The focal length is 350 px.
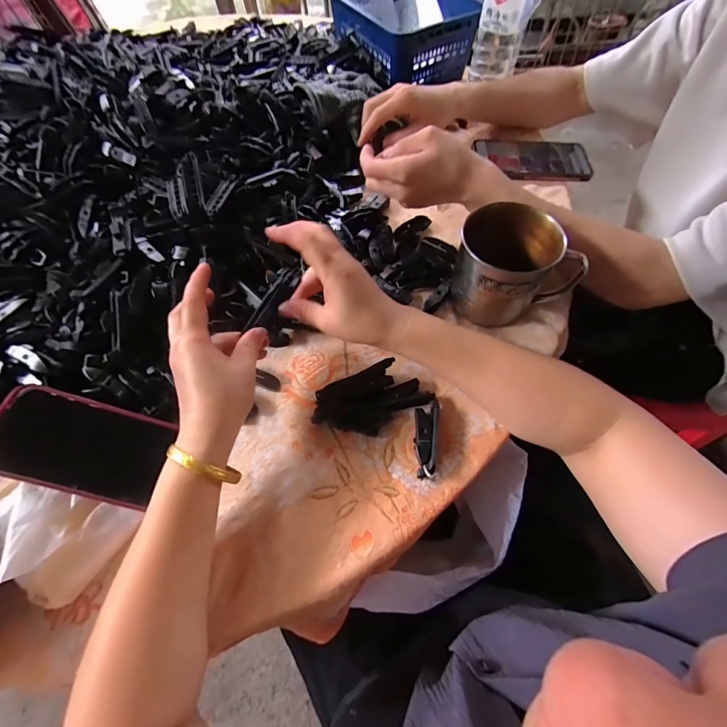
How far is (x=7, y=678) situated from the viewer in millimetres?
274

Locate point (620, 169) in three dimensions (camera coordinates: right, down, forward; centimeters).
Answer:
(83.0, -62.5, 114.7)

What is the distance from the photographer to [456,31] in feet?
1.65

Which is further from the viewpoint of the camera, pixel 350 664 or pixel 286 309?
pixel 350 664

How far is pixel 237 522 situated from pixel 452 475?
197 mm

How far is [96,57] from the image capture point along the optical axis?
0.53 m

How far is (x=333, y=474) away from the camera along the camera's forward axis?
329mm

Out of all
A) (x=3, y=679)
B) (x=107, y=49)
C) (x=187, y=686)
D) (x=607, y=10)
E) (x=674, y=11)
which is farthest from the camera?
(x=607, y=10)

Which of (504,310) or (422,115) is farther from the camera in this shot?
(422,115)

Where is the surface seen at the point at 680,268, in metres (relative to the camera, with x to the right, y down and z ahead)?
(0.316, -0.095, 0.356)

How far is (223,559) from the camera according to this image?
29.8 cm

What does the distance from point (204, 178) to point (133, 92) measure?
18.5 cm

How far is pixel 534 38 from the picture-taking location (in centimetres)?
136.0

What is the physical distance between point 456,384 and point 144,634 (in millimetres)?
297

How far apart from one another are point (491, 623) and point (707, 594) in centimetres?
16.3

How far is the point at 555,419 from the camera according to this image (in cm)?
31.2

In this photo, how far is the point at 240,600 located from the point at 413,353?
25.2 cm

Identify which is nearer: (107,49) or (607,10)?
(107,49)

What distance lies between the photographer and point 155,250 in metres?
0.36

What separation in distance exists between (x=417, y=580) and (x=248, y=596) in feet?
0.71

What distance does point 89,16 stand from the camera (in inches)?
61.80

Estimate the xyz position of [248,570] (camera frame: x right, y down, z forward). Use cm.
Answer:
(-9.6, 17.4, 29.7)

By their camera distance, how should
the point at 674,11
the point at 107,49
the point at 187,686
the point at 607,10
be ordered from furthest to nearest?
the point at 607,10 > the point at 107,49 > the point at 674,11 > the point at 187,686
